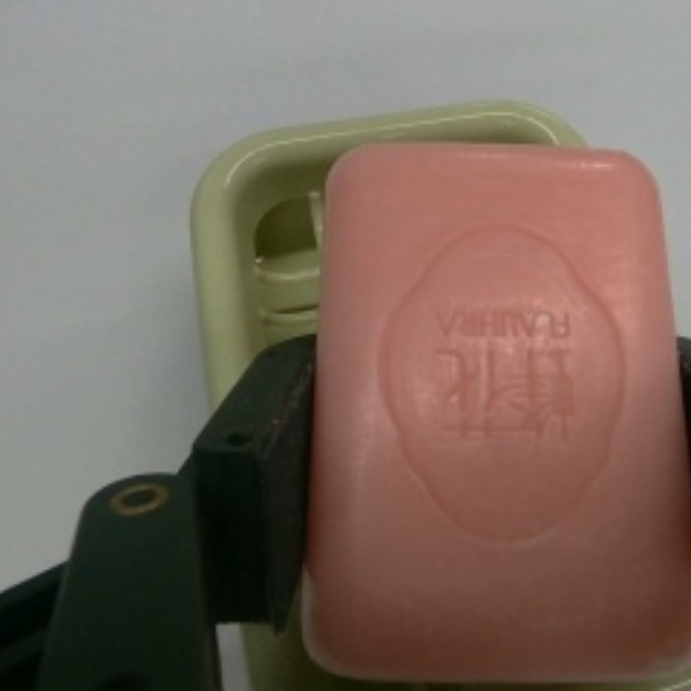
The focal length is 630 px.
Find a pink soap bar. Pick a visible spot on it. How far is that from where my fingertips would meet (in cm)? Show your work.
Where the fingertips would meet: pixel (476, 387), depth ≈ 11.4 cm
Pink soap bar: pixel (502, 565), depth ≈ 6.9 cm
Forward = object depth - fingertip depth = 6.9 - 11.4 = -4.5 cm
Right of the fingertips ≈ -0.1 cm
Down from the fingertips ≈ 1.7 cm
Distance = √(forward² + right² + down²) = √((-4.5)² + (-0.1)² + 1.7²) = 4.8 cm
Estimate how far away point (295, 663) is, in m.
0.085
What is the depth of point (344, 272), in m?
0.078
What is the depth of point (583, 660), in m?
0.069
